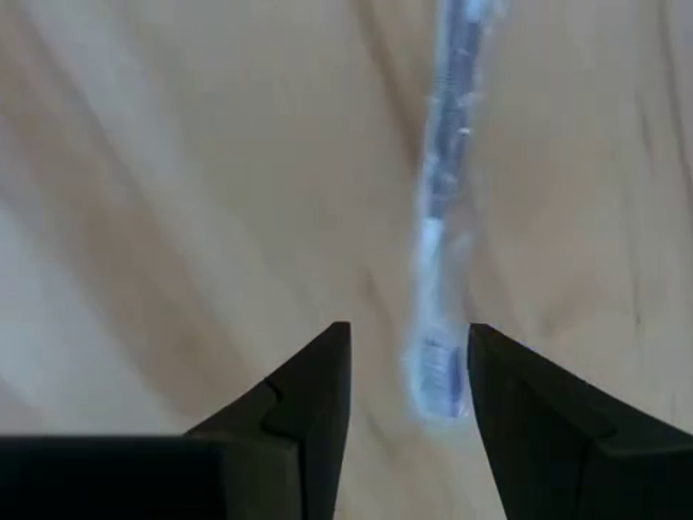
- which one is more distant the spot at [529, 175] or the spot at [530, 491]
Reply in plain English.
- Between the spot at [529, 175] and the spot at [530, 491], the more distant from the lens is the spot at [529, 175].
- How far is the wrapped toothbrush near [441, 246] from me, looking through this camera? Reply in plain English.
- Looking through the camera, the wrapped toothbrush near [441, 246] is about 0.142 meters away.
- how far is the spot at [442, 395] from the wrapped toothbrush near [441, 246] in real life
Reply in plain English.
- Between the wrapped toothbrush near [441, 246] and the spot at [442, 395], the distance is 0.056 meters.
- How far away does the spot at [442, 395] sit from the point where this was shot? Reply in plain English.
- The z-distance from the camera to the spot at [442, 395] is 0.163 meters.
- Say which is nearer to the lens: the spot at [62, 215] or the spot at [687, 106]. Reply in plain English.
- The spot at [62, 215] and the spot at [687, 106] differ in depth, and the closer of them is the spot at [687, 106].
